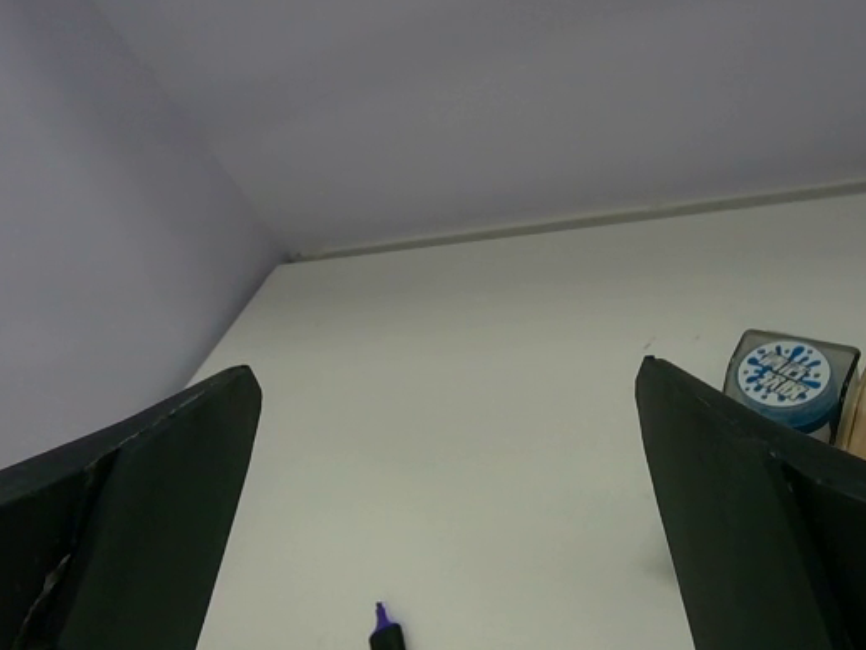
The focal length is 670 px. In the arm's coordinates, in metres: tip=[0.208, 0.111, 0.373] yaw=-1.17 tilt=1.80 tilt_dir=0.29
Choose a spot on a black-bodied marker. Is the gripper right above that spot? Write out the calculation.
Black-bodied marker: at (386, 640)
Where the gripper would land: below the picture
Error right in the picture ~ -0.214 m
Error up in the picture ~ 0.133 m
Picture right, in the arm's axes = (cos(yaw), sin(yaw)) = (cos(-1.17), sin(-1.17)) = (0.390, -0.921)
Picture up, in the arm's axes = (-sin(yaw), cos(yaw)) = (0.921, 0.390)
Move = error right * picture right + error up * picture up = -0.214 * (0.390, -0.921) + 0.133 * (0.921, 0.390) = (0.039, 0.249) m
Target = tip + move = (0.208, 0.111) + (0.039, 0.249) = (0.247, 0.360) m
Distance to move = sqrt(0.039**2 + 0.249**2) = 0.252 m
Lined up (within 0.02 m)? 0.252 >= 0.02, so no
